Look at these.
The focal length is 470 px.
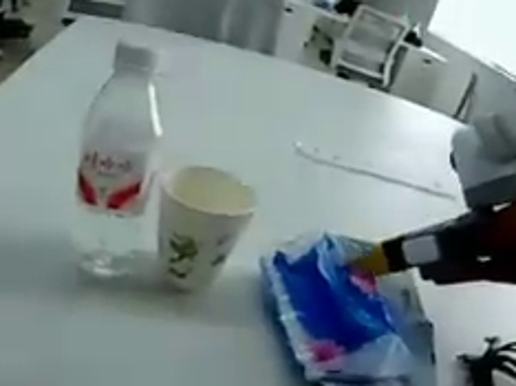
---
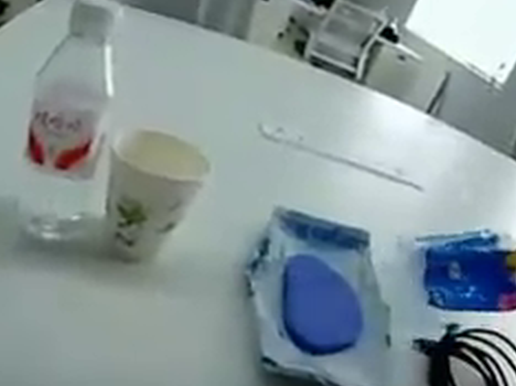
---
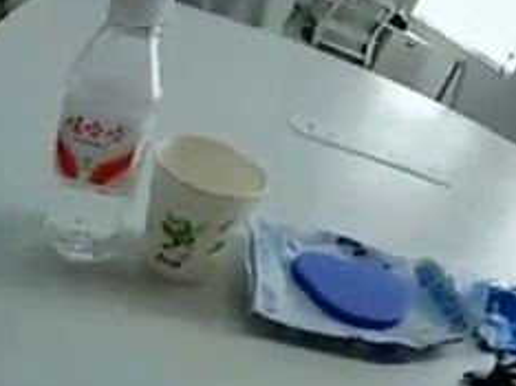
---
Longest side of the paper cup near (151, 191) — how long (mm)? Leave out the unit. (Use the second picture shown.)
91

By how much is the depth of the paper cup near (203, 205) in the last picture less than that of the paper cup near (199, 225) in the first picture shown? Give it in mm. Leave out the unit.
52

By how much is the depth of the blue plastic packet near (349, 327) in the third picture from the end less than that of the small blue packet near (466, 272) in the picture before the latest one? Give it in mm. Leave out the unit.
116

